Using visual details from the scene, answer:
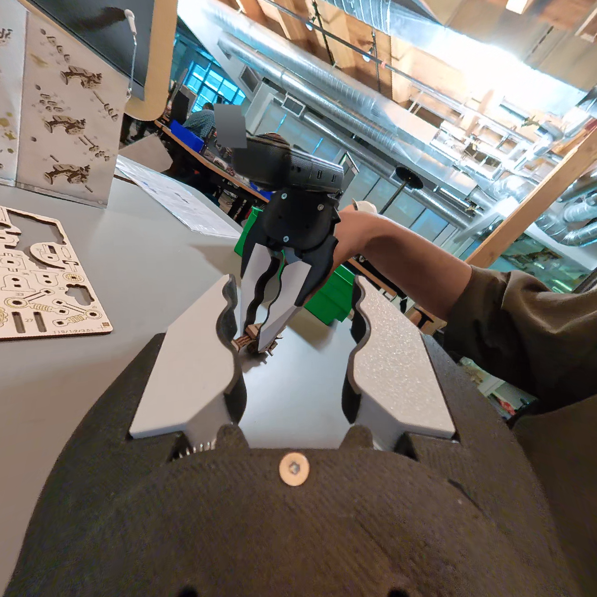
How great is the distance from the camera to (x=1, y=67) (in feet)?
0.764

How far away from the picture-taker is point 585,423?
22.9 cm

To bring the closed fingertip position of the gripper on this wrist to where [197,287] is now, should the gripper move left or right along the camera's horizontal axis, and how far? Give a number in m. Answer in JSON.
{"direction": "left", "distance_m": 0.134}

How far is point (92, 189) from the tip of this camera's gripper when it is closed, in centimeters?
34.3

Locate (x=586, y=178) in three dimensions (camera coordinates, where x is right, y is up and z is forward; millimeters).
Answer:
(2507, 1044, 2182)

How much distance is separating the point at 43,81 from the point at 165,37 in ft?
0.696

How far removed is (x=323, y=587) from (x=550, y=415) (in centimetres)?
35.8

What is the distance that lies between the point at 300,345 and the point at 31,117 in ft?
1.319

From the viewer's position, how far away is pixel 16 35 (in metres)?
0.235

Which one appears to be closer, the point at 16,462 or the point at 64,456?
the point at 64,456

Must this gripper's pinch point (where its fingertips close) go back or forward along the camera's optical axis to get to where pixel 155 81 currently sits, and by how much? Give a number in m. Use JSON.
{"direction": "forward", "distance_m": 0.225}

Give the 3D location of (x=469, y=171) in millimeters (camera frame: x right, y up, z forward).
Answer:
(2684, 2000, 3934)

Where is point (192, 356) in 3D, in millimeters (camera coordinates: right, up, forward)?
(-34, -19, 80)

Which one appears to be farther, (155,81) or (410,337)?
(155,81)

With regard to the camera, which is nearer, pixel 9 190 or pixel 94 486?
pixel 94 486

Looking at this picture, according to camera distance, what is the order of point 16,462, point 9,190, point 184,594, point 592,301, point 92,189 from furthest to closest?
point 92,189 > point 592,301 > point 9,190 > point 16,462 > point 184,594

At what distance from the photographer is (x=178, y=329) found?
0.092 metres

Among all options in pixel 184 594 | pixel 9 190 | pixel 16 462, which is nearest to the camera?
pixel 184 594

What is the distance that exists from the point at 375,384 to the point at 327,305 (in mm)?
452

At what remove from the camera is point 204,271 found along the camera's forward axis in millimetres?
386

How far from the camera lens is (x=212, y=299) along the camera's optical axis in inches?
4.23

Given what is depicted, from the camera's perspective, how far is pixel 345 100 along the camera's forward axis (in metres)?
4.625

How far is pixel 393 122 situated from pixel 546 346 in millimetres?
5189

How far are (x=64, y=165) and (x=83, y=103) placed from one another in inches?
2.95

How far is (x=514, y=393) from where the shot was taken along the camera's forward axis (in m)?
3.843

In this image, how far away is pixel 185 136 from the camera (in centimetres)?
218.7

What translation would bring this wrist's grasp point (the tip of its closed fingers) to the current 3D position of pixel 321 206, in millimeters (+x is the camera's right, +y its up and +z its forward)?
(20, 68, 73)
